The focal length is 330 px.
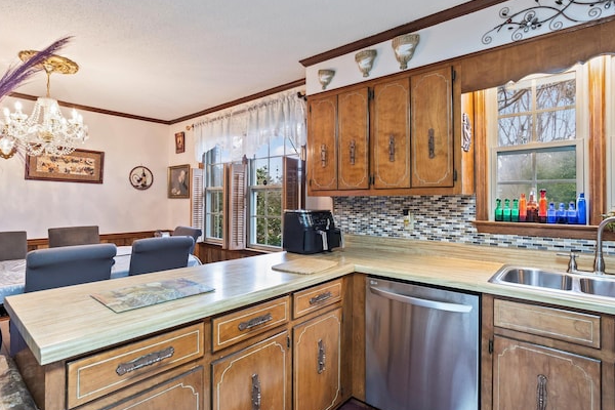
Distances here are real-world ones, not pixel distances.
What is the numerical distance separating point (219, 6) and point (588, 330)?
2500 mm

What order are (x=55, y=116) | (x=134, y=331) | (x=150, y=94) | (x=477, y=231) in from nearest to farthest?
1. (x=134, y=331)
2. (x=477, y=231)
3. (x=55, y=116)
4. (x=150, y=94)

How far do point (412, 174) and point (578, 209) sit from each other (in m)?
0.92

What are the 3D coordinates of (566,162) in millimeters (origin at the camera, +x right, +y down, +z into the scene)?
(1574, -260, 2031)

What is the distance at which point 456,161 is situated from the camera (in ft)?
6.64

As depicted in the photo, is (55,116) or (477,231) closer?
(477,231)

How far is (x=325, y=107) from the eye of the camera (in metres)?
2.65

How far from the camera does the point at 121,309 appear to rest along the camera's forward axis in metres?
1.18

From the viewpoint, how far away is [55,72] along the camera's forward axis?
303cm

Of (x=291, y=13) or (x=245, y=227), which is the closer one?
(x=291, y=13)

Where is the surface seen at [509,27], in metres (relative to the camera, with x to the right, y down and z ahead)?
(1.15, -1.01, 1.88)

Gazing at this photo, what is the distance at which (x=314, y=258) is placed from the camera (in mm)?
2230

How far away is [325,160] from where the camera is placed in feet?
8.68

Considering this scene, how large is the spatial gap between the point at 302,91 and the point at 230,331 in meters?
2.48

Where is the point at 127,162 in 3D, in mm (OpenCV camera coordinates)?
(-2511, -596, 4623)

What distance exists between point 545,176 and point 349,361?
1.69 metres

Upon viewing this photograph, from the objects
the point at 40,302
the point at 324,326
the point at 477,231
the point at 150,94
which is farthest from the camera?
the point at 150,94

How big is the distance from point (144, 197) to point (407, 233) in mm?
3890

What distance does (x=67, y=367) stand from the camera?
94 cm

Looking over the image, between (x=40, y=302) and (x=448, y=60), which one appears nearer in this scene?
(x=40, y=302)

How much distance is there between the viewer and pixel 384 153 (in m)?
2.31

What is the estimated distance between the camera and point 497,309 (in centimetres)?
157

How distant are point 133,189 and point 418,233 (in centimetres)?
399
